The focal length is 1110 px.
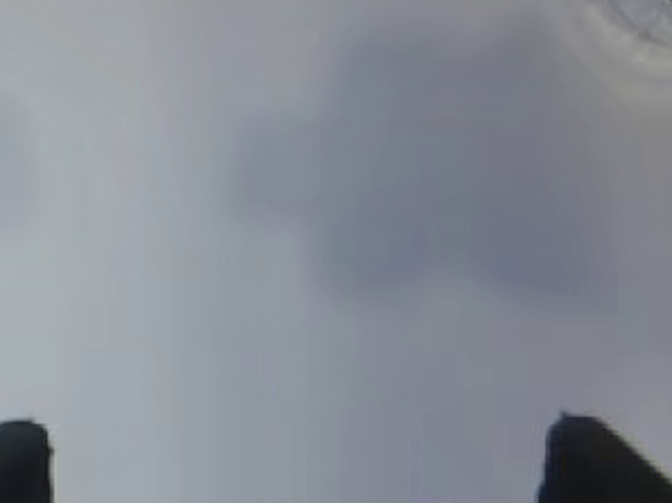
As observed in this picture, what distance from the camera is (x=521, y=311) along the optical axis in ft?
0.919

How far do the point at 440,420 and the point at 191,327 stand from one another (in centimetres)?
6.5

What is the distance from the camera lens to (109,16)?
26.7 cm

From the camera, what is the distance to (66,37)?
10.42 inches

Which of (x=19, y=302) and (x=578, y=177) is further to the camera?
(x=578, y=177)

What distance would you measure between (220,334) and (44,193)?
0.054m

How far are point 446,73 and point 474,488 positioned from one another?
4.03 inches

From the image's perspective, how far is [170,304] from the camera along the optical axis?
0.873 feet

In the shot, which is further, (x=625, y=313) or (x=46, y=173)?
(x=625, y=313)

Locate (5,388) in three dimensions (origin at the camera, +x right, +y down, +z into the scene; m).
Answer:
(-0.077, 0.032, 0.259)

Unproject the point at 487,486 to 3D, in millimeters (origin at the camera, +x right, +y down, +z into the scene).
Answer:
(37, 57, 277)

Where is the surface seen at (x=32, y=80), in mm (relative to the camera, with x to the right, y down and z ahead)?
(-73, -41, 263)

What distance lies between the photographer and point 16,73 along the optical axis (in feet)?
0.861

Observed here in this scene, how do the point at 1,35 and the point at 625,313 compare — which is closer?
the point at 1,35

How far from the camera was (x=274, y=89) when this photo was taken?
27.2cm

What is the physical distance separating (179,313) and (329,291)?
0.037m

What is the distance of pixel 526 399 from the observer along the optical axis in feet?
0.917

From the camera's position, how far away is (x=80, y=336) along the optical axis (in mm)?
262

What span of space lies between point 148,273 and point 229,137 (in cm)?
3.9

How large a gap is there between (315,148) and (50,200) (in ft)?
0.215

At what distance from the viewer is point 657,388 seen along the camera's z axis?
0.285 meters
